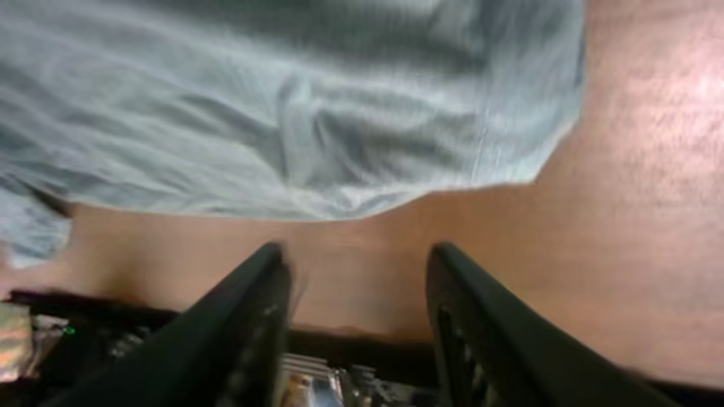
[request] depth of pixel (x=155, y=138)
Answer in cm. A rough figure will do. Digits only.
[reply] 19
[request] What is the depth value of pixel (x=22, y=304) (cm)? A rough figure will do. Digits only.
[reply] 53
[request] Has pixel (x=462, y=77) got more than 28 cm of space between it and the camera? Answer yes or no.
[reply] No.
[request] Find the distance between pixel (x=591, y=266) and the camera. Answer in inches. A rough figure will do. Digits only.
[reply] 7
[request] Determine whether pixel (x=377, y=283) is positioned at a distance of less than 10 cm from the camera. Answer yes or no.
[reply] No.
